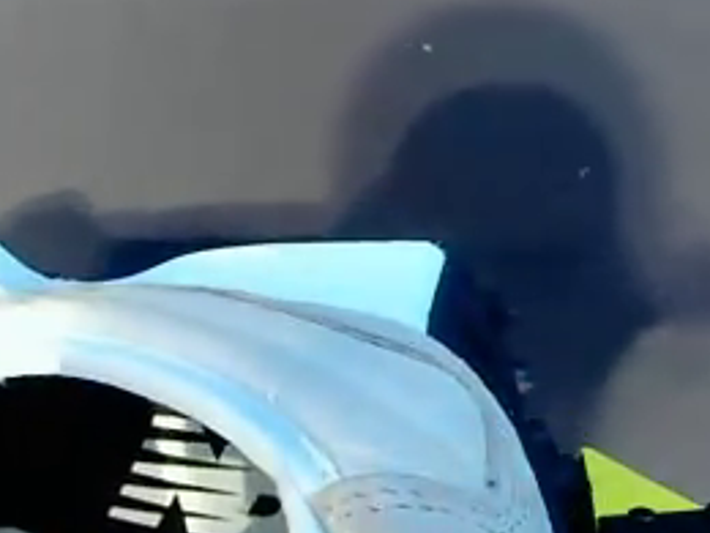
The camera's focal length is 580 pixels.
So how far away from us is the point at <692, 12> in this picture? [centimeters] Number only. 15.0
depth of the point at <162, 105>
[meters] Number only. 0.199
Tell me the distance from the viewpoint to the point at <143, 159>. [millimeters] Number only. 203
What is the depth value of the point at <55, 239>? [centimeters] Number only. 21.8
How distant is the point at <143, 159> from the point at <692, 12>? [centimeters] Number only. 19.8
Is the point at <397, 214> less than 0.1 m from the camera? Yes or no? no
